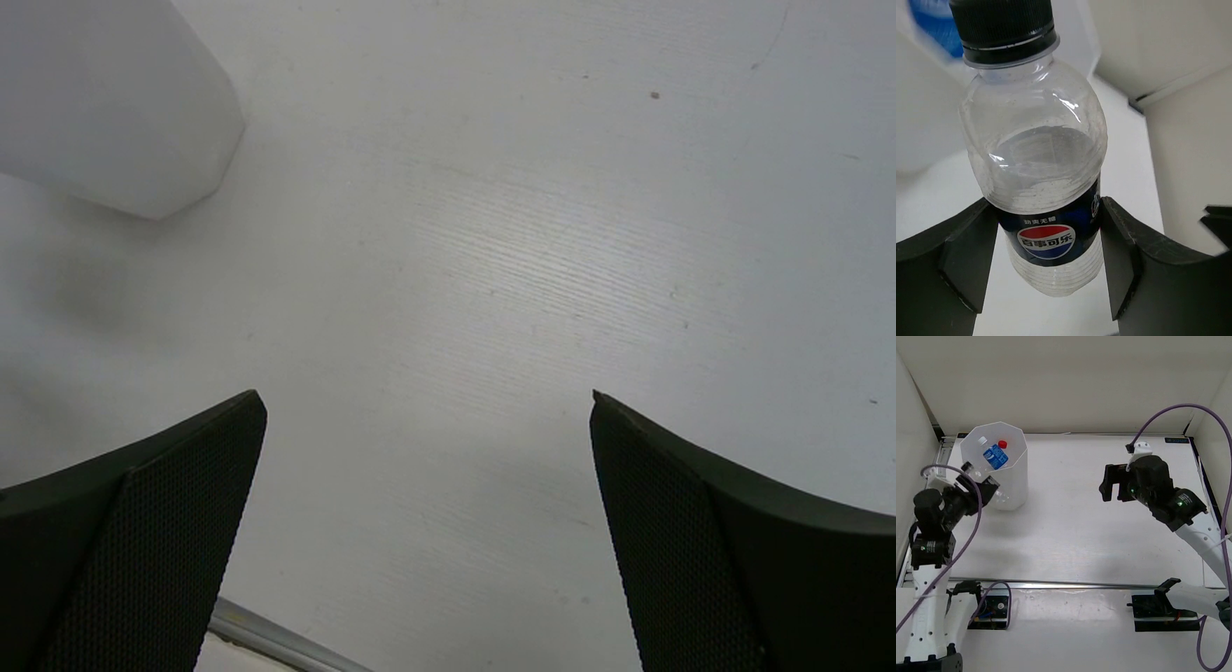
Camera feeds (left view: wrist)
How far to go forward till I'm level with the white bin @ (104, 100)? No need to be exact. 25cm.
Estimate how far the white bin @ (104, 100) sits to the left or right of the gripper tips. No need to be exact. Left: 21cm.
